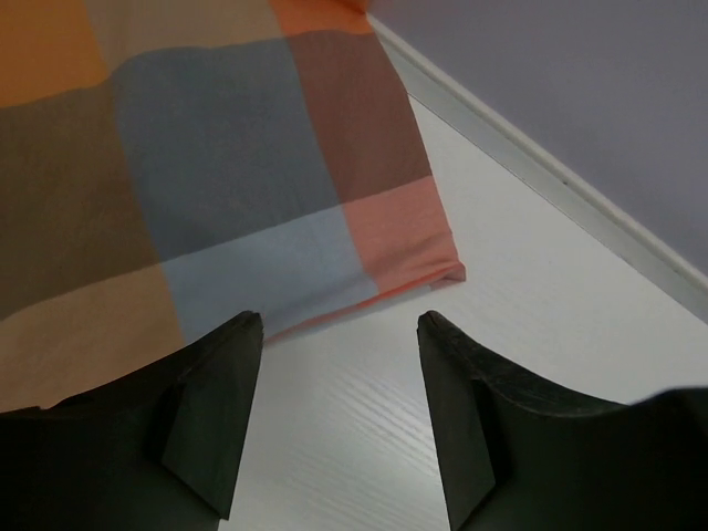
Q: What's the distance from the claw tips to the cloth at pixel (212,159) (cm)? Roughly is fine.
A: 13
